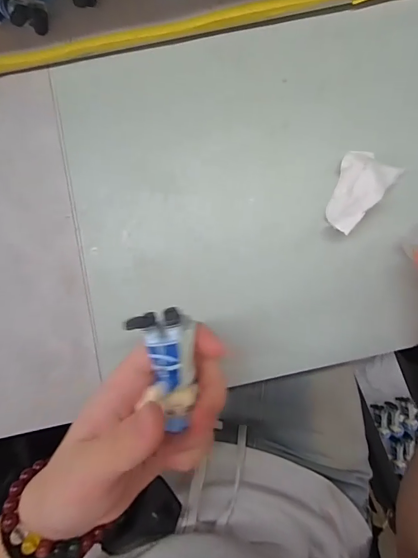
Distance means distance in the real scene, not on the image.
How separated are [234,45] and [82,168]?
0.150 meters

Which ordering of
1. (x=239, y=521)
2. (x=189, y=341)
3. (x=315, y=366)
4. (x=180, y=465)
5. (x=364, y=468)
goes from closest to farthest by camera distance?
(x=189, y=341)
(x=180, y=465)
(x=315, y=366)
(x=239, y=521)
(x=364, y=468)

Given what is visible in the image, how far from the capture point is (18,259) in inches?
10.63

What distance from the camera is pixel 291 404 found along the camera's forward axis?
41.3 cm

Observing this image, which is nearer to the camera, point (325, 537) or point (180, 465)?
point (180, 465)

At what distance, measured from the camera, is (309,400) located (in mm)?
412

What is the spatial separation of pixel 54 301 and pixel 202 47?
8.55 inches

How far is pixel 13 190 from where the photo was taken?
0.266m

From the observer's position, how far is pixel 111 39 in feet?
0.784

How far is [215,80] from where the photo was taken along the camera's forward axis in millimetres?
256

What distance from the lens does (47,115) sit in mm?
261

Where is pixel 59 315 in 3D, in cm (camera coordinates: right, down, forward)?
(-10.4, 2.2, 26.3)

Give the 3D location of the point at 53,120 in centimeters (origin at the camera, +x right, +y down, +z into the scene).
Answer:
(-11.7, -12.2, 26.2)

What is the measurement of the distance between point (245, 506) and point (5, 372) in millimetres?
247

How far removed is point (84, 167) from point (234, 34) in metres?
0.152

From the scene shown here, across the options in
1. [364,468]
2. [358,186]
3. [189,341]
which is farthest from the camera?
[364,468]

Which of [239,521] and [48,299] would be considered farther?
[239,521]

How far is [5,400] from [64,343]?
5.5 centimetres

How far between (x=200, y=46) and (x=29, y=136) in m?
0.147

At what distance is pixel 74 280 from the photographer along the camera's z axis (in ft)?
0.868

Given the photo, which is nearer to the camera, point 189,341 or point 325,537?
point 189,341

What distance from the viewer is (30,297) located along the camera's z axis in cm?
26.9

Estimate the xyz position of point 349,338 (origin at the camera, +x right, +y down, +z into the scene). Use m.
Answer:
(0.100, 0.039, 0.255)
